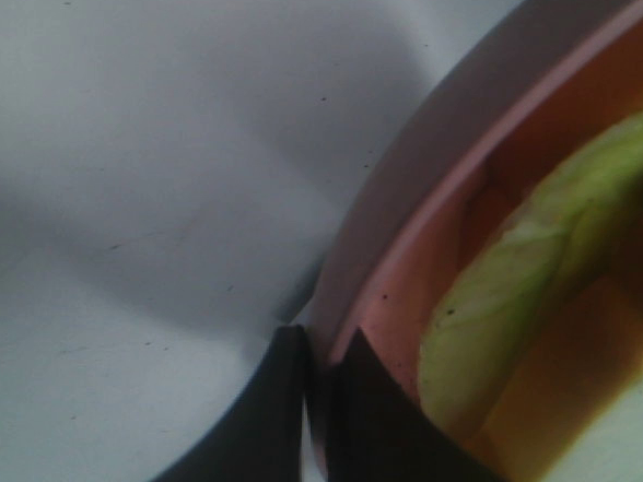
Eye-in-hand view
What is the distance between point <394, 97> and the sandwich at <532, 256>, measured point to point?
8.2 in

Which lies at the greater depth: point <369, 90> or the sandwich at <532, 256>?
Point <369, 90>

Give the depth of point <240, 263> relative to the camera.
11.9 in

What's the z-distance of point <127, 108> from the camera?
8.6 in

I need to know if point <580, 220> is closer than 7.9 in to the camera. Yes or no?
Yes

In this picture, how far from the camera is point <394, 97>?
12.0 in

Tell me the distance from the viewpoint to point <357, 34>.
10.5 in

